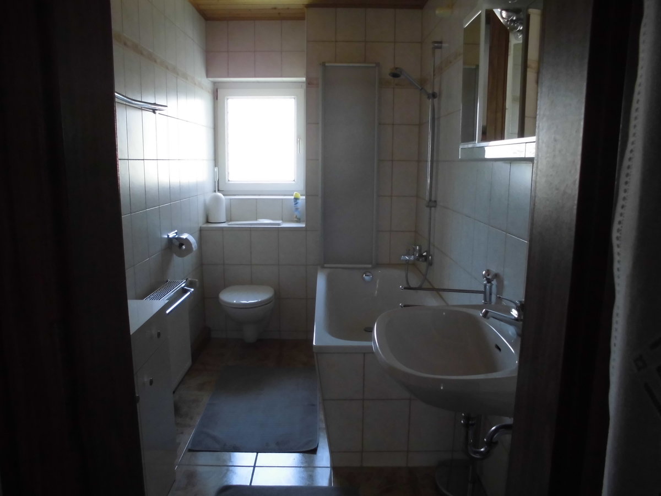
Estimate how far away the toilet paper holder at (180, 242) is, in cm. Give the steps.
Edges: (168, 243), (196, 243)
Actual span ≈ 16.8 cm
Span in the image = 196 - 168 = 28 px
Focal length ≈ 500 px
Depth = focal length × actual span / span in the image = 500 × 16.8 / 28 = 300.0 cm
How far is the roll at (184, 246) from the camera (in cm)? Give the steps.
Edges: (169, 244), (197, 244)
Actual span ≈ 15.9 cm
Span in the image = 197 - 169 = 28 px
Depth = focal length × actual span / span in the image = 500 × 15.9 / 28 = 283.9 cm
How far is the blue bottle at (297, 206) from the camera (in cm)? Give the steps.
Edges: (297, 192), (296, 221)
Actual span ≈ 22.6 cm
Span in the image = √((297 - 296)² + (221 - 192)²) = 29 px
Depth = focal length × actual span / span in the image = 500 × 22.6 / 29 = 389.7 cm
